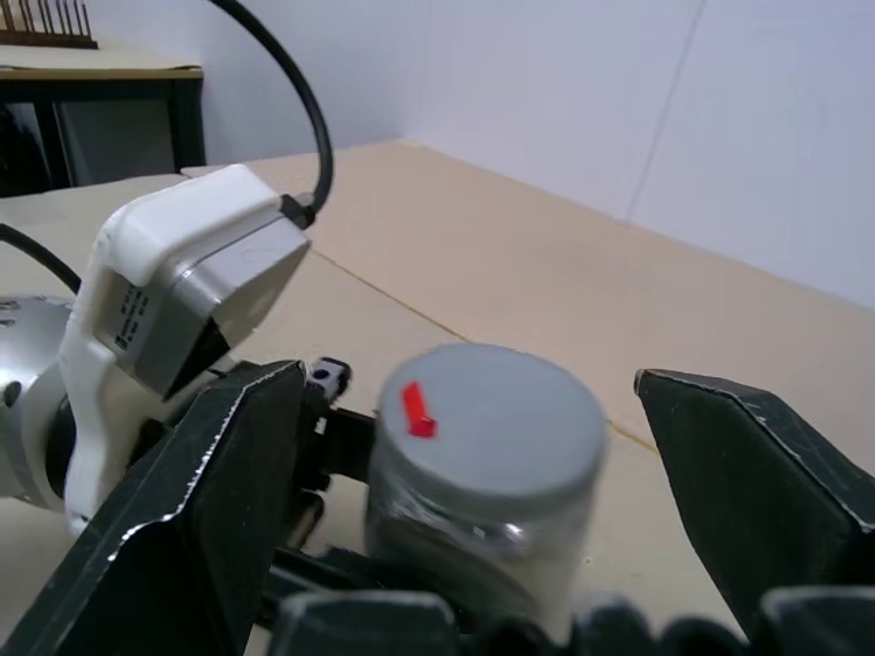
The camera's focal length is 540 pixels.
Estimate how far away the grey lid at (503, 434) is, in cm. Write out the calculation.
Real span ≈ 5.8 cm
Opposite edges: (379, 419), (603, 447)
Span in pixels = √((603 - 379)² + (447 - 419)²) = 226 px
Depth = focal length · real span / span in pixels = 540 · 5.8 / 226 = 13.9 cm
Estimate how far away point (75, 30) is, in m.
1.05
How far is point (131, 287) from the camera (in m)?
0.11
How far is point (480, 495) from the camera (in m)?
0.12
